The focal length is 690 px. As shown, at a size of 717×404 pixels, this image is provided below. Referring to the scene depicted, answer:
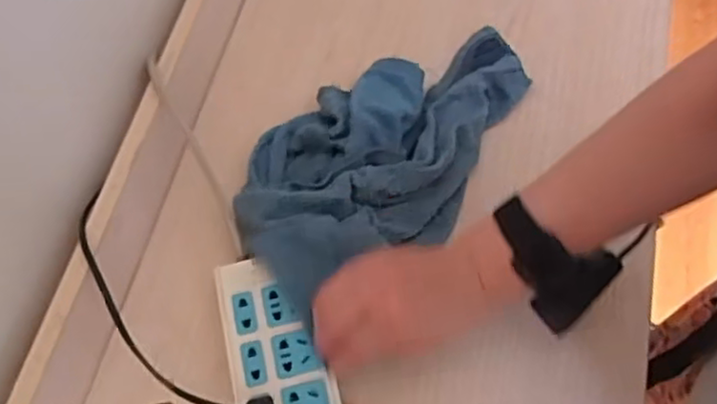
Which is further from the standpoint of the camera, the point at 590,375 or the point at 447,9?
the point at 447,9

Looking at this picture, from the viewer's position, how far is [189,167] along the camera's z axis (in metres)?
0.607

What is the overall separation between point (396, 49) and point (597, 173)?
30.1 cm

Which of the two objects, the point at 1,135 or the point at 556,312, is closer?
the point at 1,135

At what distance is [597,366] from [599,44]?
1.033ft

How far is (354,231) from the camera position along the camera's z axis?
0.542m

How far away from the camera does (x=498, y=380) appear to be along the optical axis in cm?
54.1

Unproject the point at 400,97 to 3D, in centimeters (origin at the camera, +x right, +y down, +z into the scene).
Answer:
(3.8, -9.4, 62.3)

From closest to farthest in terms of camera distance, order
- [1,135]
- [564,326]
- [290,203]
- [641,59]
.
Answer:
[1,135], [564,326], [290,203], [641,59]

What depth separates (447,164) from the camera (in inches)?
23.15

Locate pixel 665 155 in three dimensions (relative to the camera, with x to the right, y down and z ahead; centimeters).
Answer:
(18.4, -2.8, 41.4)

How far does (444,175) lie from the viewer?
0.588m

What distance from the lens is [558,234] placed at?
45.8 centimetres

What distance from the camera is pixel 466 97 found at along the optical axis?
615 mm

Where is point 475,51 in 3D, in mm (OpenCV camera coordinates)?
(110, -142, 652)

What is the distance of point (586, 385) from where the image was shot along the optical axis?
0.530 meters

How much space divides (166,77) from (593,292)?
383mm

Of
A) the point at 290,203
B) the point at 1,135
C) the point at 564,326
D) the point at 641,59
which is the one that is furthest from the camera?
the point at 641,59

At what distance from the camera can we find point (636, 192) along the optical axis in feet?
1.406

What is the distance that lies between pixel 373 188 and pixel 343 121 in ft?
0.212

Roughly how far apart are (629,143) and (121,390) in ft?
1.340

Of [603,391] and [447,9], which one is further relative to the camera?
[447,9]

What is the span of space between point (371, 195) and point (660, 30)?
335 millimetres
